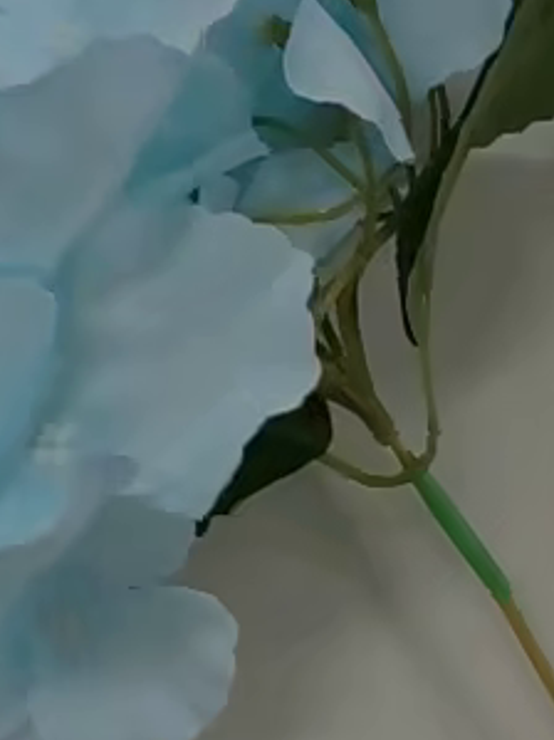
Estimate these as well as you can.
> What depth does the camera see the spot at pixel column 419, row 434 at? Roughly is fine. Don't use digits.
Twenty-one centimetres
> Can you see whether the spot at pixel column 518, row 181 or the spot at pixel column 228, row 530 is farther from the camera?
The spot at pixel column 518, row 181
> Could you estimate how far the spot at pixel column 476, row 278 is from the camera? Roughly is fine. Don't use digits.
Twenty-two centimetres
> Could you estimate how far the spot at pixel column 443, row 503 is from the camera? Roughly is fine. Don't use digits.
Twenty centimetres
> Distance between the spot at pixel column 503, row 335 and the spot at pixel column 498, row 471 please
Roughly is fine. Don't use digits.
Three centimetres
